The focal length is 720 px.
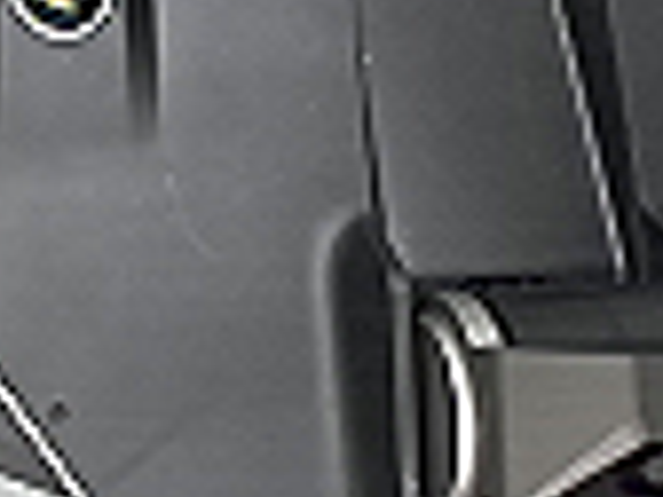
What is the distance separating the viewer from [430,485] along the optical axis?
0.369m

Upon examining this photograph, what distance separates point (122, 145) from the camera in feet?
1.372

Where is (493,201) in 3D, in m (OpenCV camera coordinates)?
(0.115, -0.033, 0.500)

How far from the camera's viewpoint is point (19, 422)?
38.5 centimetres

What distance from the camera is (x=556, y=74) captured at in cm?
54.8

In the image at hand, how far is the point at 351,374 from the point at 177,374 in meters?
0.095

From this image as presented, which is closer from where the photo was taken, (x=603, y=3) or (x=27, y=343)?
(x=27, y=343)

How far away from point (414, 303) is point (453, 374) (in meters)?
0.053

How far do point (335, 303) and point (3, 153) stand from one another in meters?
0.199

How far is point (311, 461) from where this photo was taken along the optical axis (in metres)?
0.392

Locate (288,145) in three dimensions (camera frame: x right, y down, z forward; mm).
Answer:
(-26, -62, 437)

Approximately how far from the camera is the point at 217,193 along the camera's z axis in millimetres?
422

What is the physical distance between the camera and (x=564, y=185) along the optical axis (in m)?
0.518

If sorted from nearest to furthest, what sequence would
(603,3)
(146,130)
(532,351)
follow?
(532,351) → (146,130) → (603,3)

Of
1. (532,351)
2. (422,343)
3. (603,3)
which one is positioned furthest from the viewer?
(603,3)

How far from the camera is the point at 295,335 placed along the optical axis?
16.04 inches

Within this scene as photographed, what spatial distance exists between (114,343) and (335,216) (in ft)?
0.469

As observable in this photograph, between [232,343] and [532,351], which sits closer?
[532,351]

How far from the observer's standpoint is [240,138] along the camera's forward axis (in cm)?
43.3

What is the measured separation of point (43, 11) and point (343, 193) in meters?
0.195

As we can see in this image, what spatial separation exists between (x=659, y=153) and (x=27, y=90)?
0.416m

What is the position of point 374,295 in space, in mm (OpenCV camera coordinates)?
(25, 27, 402)
